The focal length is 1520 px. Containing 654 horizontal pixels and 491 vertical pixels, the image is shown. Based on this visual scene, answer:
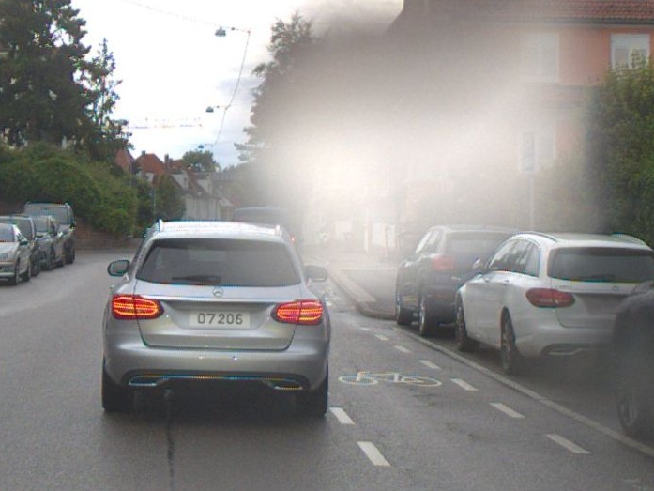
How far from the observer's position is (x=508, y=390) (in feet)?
47.7

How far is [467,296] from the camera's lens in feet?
61.2

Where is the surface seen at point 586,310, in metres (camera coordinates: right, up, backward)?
(2.58, -0.61, -15.26)

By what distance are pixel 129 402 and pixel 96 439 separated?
2.99 feet

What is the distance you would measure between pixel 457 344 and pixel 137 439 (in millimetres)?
9857

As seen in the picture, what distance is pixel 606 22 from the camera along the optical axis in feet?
182

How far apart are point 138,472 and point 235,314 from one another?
6.83ft

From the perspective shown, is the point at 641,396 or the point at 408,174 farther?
the point at 408,174

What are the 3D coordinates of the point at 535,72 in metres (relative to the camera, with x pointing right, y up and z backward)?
(7.58, 5.99, -55.68)

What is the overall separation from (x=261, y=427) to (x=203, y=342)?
794 millimetres

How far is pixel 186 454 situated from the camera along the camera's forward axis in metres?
9.64

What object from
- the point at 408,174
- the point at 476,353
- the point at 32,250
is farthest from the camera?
the point at 408,174

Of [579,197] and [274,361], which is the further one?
[579,197]

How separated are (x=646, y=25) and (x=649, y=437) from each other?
46380 millimetres

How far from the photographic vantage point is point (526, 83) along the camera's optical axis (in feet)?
182

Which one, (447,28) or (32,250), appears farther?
(447,28)

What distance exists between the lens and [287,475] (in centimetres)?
909

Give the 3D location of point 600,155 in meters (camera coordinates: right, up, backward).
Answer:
(4.61, 1.46, -25.97)

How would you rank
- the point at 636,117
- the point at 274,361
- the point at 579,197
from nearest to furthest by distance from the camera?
1. the point at 274,361
2. the point at 636,117
3. the point at 579,197

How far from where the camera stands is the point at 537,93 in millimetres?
55285

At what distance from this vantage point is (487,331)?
17.4 metres

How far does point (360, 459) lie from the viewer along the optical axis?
9.91 metres

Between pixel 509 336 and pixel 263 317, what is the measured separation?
5712mm
